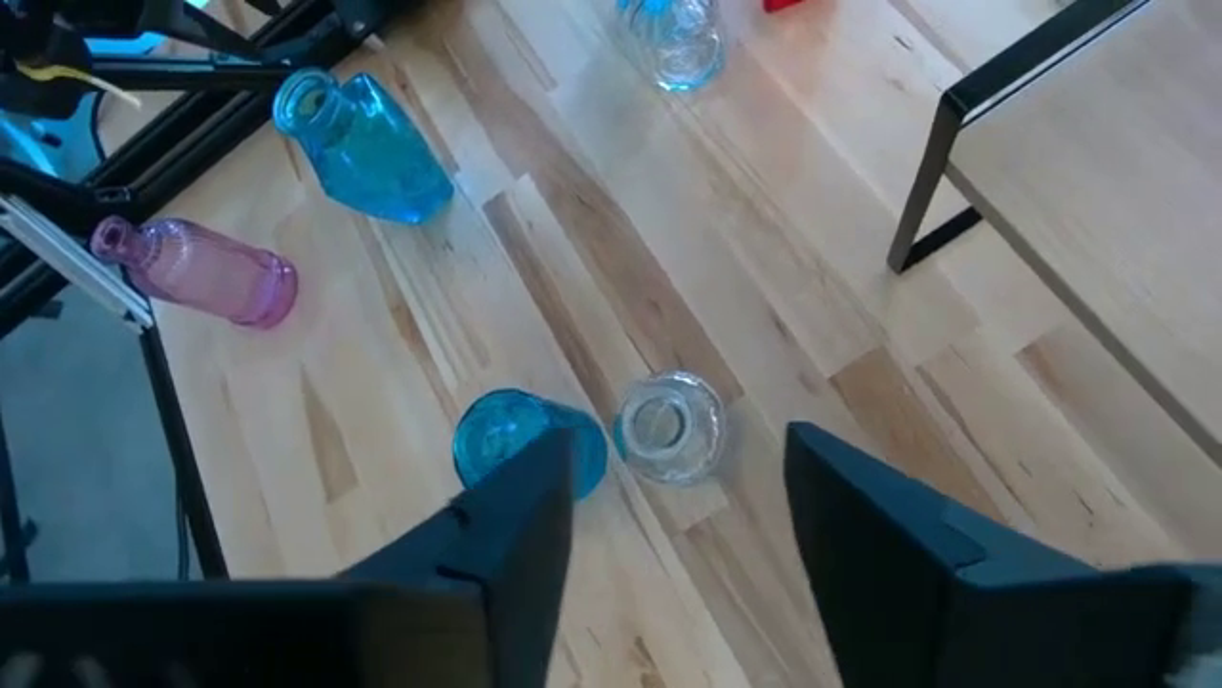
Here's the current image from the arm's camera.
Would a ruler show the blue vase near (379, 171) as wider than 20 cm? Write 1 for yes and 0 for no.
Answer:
0
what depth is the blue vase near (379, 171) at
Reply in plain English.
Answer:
The camera sees the blue vase near (379, 171) at a depth of 41.4 cm.
